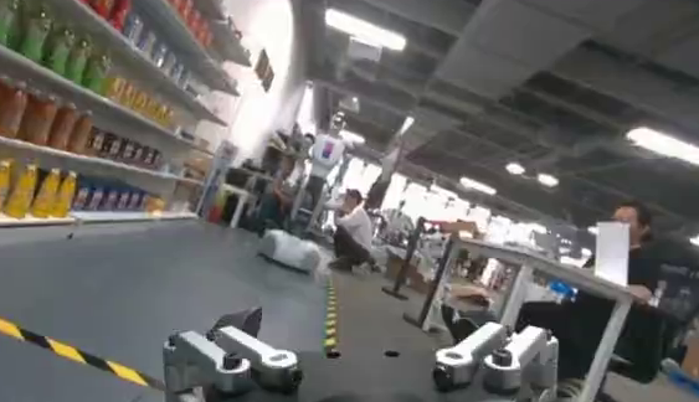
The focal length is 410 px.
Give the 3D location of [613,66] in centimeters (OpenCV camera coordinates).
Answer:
(322.6, -163.8, 515.4)

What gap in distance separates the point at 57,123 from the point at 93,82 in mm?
278

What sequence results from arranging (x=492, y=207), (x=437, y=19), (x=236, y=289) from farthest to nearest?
(x=492, y=207), (x=437, y=19), (x=236, y=289)

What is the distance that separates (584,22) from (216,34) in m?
3.54

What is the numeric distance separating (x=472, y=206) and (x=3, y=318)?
300.54 inches

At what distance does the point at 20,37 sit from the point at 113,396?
1.42 meters

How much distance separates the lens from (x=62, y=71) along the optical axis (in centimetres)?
176.6

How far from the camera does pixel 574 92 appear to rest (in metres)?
5.92

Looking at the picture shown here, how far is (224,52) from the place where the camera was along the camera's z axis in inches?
164.33

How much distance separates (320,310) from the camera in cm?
278.5

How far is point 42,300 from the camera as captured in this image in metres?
1.34

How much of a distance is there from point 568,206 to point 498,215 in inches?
54.66

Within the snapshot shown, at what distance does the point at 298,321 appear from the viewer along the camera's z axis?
2314 mm

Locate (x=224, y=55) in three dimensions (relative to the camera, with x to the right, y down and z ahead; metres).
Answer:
(-1.298, -1.499, 4.247)

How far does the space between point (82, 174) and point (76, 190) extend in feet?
0.33

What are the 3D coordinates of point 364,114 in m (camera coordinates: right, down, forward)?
(0.279, -1.670, 8.108)

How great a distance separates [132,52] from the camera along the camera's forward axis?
2.29m

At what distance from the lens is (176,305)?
1788mm

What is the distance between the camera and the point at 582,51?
17.009ft

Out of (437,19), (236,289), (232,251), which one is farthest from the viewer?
(437,19)

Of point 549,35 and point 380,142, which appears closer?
point 549,35

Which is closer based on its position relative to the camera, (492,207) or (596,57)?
(596,57)

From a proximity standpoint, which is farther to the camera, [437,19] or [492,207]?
[492,207]
